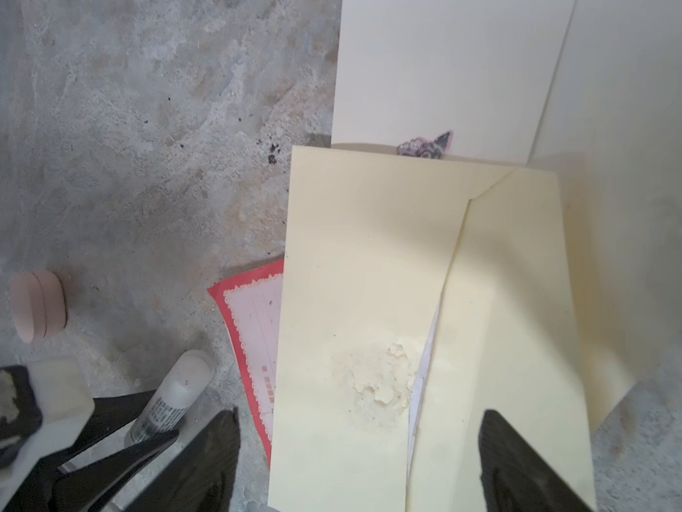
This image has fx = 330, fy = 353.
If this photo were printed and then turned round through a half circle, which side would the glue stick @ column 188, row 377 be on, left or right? right
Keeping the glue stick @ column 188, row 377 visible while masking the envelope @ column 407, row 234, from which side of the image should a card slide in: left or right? right
